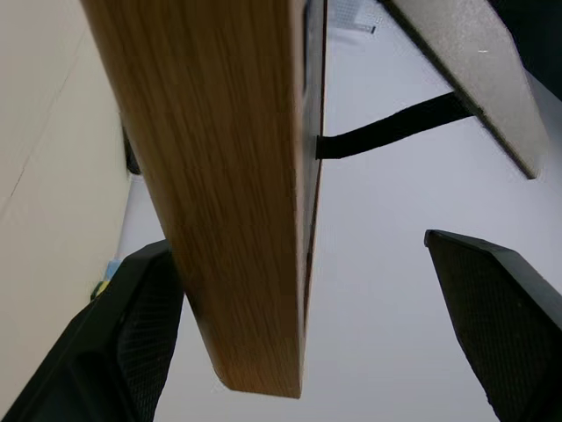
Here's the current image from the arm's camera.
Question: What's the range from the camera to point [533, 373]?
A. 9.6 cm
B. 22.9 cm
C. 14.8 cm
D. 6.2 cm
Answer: D

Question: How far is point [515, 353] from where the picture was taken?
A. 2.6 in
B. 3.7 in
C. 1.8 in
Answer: A

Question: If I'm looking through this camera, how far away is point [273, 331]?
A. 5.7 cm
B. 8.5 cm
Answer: B

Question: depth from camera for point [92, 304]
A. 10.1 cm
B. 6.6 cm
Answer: B

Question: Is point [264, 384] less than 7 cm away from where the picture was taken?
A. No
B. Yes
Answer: A

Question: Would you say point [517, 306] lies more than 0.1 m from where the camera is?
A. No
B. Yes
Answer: A

